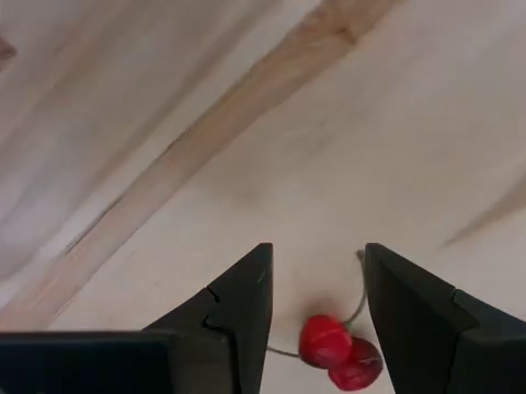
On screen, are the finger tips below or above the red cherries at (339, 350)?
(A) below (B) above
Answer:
B
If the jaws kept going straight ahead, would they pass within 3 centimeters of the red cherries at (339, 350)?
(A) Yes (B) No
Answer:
B
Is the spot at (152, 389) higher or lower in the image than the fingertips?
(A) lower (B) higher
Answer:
A
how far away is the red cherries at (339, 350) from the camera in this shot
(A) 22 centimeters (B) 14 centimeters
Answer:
B
